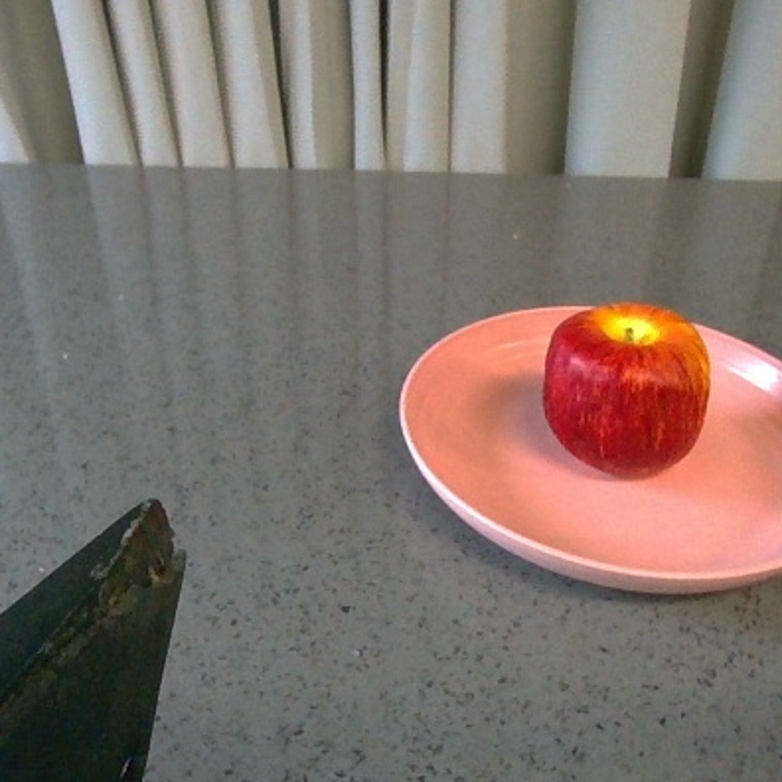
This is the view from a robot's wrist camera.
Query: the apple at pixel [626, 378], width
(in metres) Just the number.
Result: 0.066
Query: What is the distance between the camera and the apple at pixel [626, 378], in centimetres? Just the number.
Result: 30.2
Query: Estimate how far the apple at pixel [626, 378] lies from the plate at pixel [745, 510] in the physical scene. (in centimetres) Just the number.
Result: 8.0
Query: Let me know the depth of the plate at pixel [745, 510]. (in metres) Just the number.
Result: 0.322
